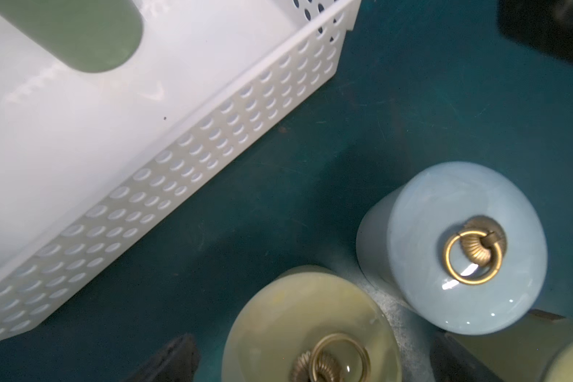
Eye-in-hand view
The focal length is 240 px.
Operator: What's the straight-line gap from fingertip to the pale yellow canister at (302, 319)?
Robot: 10 millimetres
